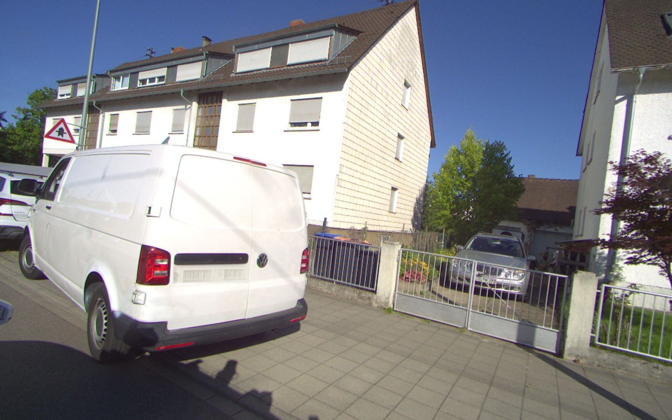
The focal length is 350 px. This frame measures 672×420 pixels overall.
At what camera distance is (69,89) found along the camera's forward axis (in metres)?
26.8

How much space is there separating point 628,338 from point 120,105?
87.4 feet

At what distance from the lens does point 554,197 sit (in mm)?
23360

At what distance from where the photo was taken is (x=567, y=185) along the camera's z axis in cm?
2380

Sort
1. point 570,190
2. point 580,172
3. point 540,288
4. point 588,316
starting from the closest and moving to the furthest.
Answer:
point 588,316
point 540,288
point 580,172
point 570,190

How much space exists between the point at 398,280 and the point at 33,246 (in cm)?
555

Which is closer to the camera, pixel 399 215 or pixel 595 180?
pixel 595 180

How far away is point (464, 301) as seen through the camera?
7.55 metres

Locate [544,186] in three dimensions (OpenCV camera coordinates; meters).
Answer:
(14.58, -2.21, 24.35)

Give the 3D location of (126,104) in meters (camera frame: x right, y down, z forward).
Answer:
(-13.40, -7.04, 21.94)

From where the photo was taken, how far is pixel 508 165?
17.7 meters

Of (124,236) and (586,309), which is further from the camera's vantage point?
(586,309)

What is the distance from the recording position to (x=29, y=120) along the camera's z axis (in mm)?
35564

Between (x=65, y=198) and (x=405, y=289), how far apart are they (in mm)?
6205

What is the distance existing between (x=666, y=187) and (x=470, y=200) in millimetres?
11878

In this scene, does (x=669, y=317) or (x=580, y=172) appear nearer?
(x=669, y=317)

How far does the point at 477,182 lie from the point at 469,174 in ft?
3.42

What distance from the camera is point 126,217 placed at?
2.90m

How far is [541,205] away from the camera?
23191 millimetres

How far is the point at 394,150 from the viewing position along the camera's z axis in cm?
1789

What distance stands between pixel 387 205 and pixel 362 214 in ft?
9.15

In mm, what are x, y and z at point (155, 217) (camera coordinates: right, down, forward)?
(-1378, -11, 2619)

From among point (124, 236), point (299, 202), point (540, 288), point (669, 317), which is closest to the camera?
point (124, 236)
